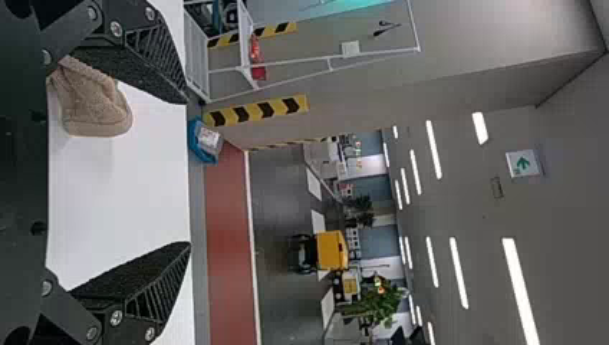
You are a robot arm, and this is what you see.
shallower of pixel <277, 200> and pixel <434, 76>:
pixel <434, 76>
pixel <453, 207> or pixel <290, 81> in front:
pixel <290, 81>
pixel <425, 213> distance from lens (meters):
8.0
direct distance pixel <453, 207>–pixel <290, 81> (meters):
4.6
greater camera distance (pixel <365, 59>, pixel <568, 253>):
pixel <568, 253>
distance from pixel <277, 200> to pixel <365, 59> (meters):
2.4
